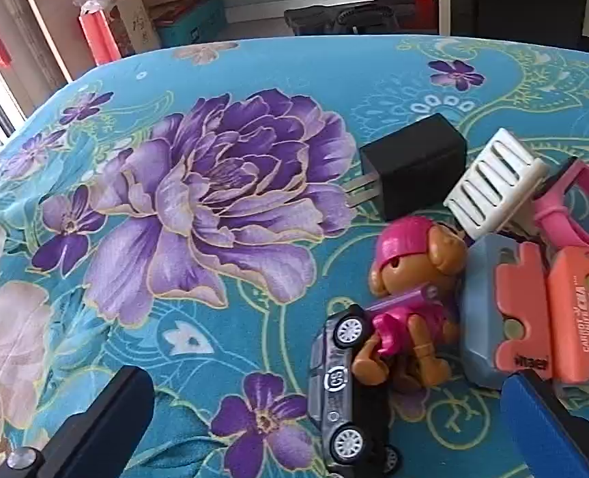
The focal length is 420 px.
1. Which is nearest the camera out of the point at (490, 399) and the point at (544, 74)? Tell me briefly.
The closer one is the point at (490, 399).
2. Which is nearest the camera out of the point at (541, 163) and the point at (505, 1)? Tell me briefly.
The closer one is the point at (541, 163).
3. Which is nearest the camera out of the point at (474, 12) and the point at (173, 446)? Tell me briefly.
The closer one is the point at (173, 446).
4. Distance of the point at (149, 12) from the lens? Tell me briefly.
I'd estimate 139.6 centimetres.
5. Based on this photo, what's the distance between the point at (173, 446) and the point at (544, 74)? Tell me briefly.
Roughly 35.4 centimetres in a straight line.
